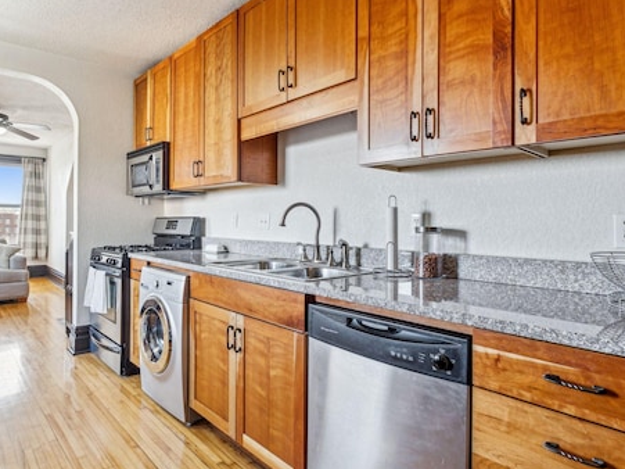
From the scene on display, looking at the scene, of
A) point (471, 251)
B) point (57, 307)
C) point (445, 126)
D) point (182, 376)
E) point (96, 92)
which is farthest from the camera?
point (57, 307)

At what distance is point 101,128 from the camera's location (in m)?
3.50

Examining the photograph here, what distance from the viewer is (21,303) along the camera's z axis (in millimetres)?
5229

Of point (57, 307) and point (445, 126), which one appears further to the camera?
point (57, 307)

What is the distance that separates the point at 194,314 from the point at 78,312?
5.99 ft

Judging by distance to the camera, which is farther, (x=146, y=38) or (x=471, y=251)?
(x=146, y=38)

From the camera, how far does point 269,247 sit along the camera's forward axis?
9.03 feet

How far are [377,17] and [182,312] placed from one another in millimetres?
1720

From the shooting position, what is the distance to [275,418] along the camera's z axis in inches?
68.6

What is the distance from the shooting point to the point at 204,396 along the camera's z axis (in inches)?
84.2

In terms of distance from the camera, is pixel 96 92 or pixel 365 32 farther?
pixel 96 92

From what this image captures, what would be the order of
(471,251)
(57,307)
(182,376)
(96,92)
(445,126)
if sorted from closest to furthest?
(445,126)
(471,251)
(182,376)
(96,92)
(57,307)

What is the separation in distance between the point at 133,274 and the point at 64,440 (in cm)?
108

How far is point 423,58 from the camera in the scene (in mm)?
1556

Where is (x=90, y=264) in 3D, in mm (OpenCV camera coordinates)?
(-1819, 242, 3316)

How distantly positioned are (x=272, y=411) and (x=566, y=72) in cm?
159

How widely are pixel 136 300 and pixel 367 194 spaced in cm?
174

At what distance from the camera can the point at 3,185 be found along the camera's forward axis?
7.02 metres

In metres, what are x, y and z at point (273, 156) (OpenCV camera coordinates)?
(-0.25, -0.51, 2.65)

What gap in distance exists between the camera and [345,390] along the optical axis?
1449 millimetres

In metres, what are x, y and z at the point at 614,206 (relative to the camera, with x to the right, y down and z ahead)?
(1.01, -0.10, 1.48)

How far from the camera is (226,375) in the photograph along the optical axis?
1.99 metres

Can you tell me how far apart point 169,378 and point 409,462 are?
60.3 inches
